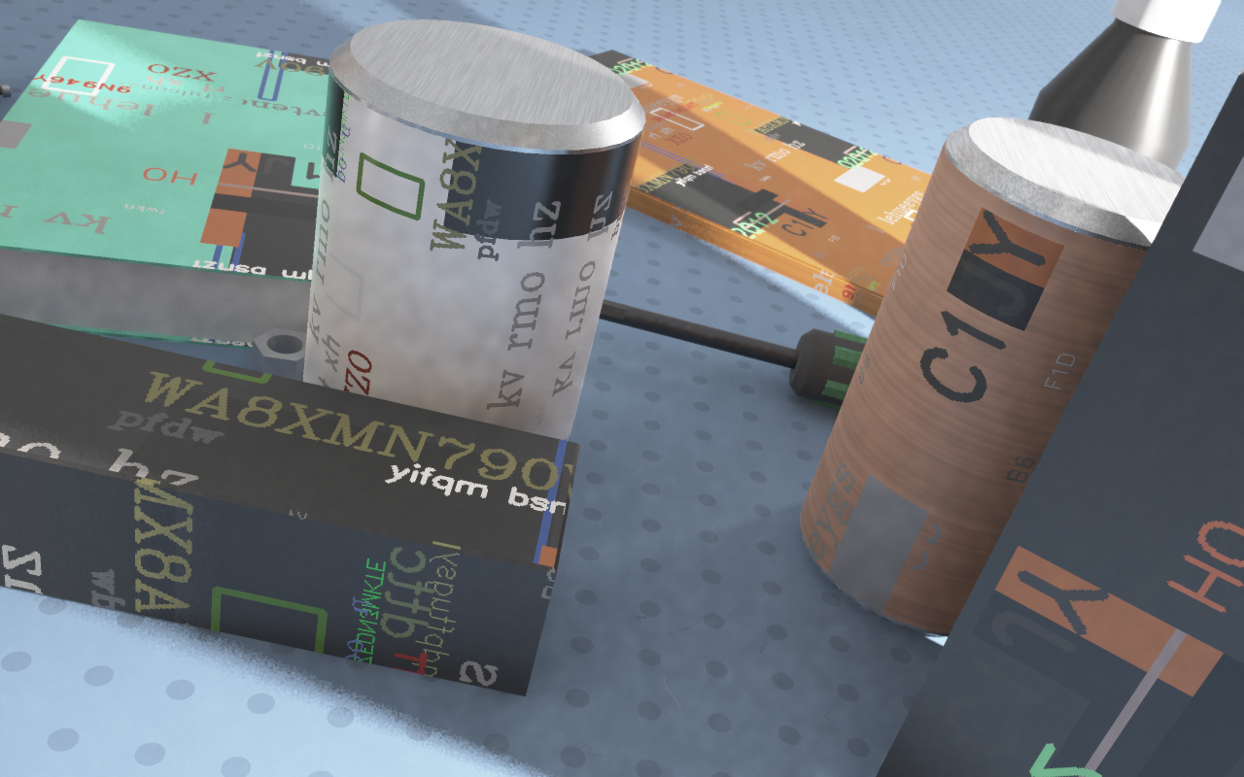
the nut at (280, 353) vs the spot at pixel (1076, 647) farther	the nut at (280, 353)
the can at (466, 220) vs the spot at pixel (744, 183) farther	the spot at pixel (744, 183)
the spot at pixel (800, 493) vs the spot at pixel (1061, 440) farther	the spot at pixel (800, 493)
